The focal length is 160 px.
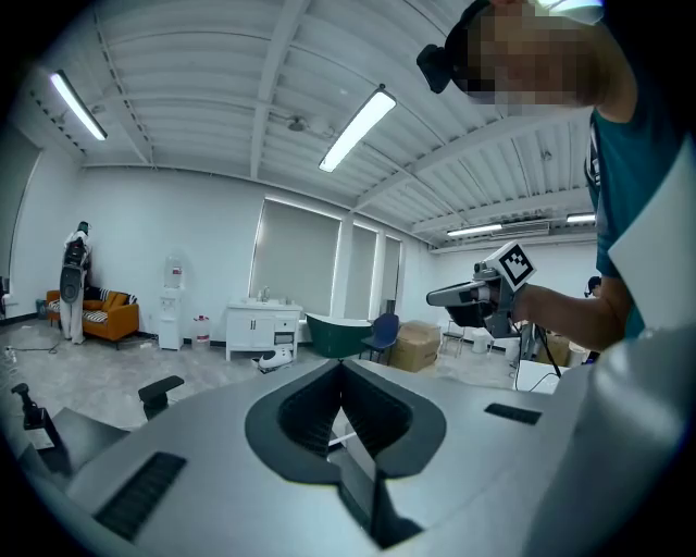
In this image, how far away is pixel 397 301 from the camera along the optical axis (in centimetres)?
439.9

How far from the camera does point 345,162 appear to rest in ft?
7.026

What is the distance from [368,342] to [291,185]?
2.898 m

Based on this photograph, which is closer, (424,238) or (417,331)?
(417,331)

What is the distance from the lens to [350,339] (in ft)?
8.868

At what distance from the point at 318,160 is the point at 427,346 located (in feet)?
10.977

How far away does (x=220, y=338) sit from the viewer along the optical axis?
86.65 inches

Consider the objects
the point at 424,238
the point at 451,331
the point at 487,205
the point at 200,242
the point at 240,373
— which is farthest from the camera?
the point at 424,238

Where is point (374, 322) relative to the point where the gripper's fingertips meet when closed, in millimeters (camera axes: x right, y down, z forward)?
(458, 697, 2574)

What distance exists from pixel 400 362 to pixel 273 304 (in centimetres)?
224.4

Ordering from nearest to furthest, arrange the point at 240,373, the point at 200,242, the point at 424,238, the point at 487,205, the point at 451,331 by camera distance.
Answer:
the point at 240,373 → the point at 200,242 → the point at 487,205 → the point at 451,331 → the point at 424,238

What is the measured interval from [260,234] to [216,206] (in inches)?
35.08

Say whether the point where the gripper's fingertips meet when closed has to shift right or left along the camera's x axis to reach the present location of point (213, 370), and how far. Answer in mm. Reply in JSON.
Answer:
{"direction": "left", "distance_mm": 1630}

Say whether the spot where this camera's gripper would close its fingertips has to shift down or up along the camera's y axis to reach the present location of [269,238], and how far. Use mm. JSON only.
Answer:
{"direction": "up", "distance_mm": 754}

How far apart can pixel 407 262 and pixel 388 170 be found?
2690 millimetres

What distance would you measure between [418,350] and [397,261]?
2.685 meters

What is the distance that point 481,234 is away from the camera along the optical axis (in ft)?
11.998

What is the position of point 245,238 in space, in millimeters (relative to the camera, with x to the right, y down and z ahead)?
(-1705, -660, 2460)

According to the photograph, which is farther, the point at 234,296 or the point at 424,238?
the point at 424,238

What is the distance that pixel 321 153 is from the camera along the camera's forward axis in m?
1.979

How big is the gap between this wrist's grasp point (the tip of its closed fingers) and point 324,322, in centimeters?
243.1

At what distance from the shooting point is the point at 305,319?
119.29 inches

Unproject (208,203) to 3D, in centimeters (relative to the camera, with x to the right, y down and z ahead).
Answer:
(-226.7, -121.5, 207.4)

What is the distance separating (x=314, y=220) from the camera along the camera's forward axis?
3176mm

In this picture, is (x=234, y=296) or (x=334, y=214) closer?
(x=234, y=296)

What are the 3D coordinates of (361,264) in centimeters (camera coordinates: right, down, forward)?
(33.9, -30.5, 376.8)

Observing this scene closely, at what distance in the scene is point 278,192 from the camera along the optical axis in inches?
107.41
